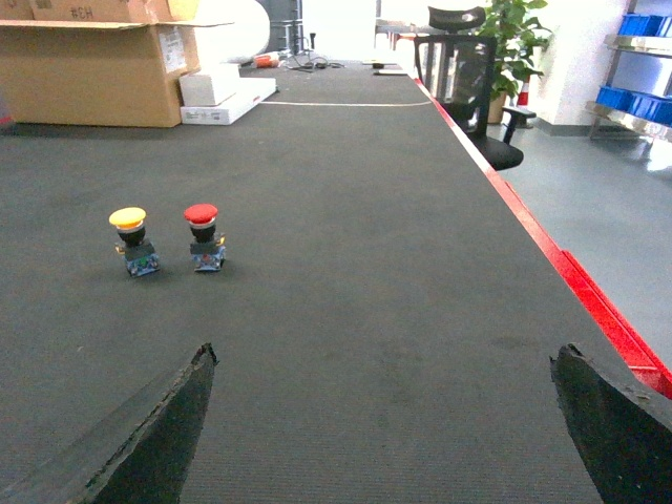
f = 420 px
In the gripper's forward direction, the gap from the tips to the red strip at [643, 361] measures 0.228 m.
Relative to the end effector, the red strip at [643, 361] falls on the right.
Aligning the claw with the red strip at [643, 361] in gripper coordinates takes 0.279 m to the right and 0.216 m down.
